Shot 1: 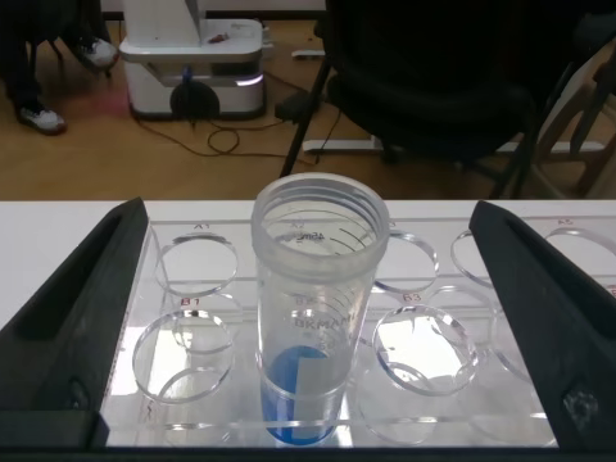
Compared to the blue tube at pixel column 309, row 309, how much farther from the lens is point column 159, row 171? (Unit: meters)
1.38 metres
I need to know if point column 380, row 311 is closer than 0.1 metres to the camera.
no
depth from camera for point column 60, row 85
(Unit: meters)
1.94 metres
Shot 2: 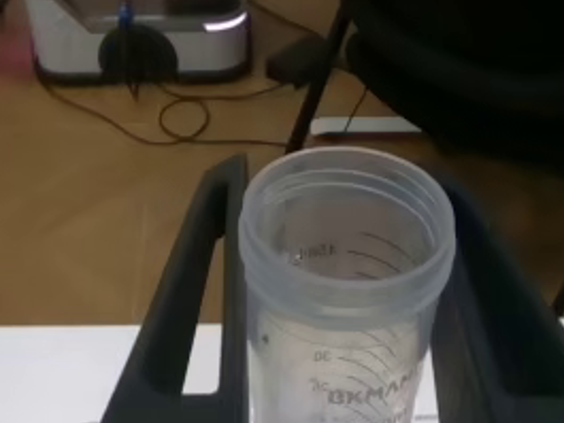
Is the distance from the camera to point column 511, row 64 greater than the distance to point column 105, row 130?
no
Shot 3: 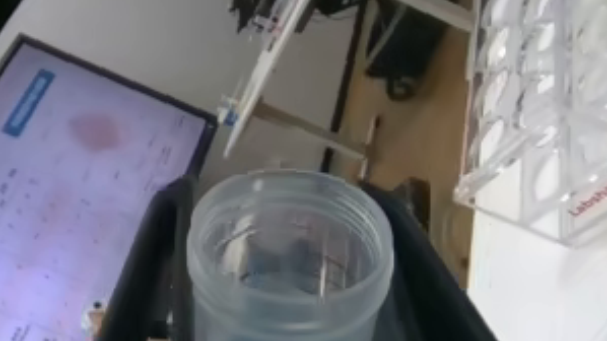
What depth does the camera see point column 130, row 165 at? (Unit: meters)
3.23 metres
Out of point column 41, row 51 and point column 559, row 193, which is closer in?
point column 559, row 193
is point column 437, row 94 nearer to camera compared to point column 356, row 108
yes
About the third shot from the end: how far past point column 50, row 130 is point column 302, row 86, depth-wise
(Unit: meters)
0.49 metres
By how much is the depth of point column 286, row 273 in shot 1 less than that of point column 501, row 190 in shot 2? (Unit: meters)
1.46 metres
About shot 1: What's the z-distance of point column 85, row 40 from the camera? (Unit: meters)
1.62 metres
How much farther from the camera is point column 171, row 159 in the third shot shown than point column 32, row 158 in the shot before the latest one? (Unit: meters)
1.75 metres
